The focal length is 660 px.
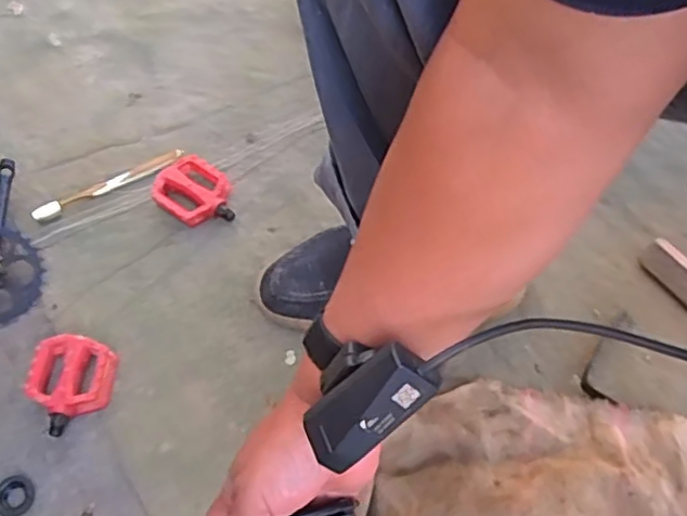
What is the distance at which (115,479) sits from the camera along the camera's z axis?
1.940ft

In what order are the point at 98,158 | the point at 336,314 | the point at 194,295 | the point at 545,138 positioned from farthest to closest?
1. the point at 98,158
2. the point at 194,295
3. the point at 336,314
4. the point at 545,138

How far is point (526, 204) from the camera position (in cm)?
29.3

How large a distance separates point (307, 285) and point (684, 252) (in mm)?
375

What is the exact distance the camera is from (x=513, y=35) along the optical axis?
257 mm

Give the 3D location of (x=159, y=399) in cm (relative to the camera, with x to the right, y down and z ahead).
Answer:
(-17.7, 13.6, 62.8)

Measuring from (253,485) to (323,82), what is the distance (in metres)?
0.242

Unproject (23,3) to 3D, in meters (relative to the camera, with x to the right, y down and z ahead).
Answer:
(-0.440, -0.349, 0.911)

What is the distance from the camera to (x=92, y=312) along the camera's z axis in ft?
2.253

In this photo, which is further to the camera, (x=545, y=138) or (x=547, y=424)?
(x=547, y=424)

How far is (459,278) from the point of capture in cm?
31.7

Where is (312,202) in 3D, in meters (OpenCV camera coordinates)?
(-0.035, -0.062, 0.747)

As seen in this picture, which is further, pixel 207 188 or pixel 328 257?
pixel 207 188

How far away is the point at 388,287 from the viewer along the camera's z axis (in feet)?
1.092

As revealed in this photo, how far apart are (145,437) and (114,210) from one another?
0.267 meters

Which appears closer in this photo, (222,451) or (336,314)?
(336,314)

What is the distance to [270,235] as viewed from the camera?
28.66 inches

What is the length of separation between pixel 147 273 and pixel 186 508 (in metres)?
0.255

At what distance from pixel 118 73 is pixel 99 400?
1.416 ft

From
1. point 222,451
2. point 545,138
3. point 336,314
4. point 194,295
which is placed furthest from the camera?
point 194,295

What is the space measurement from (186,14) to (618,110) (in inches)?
30.20

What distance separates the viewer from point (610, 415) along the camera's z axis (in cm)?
62.4

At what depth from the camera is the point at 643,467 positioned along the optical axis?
595mm
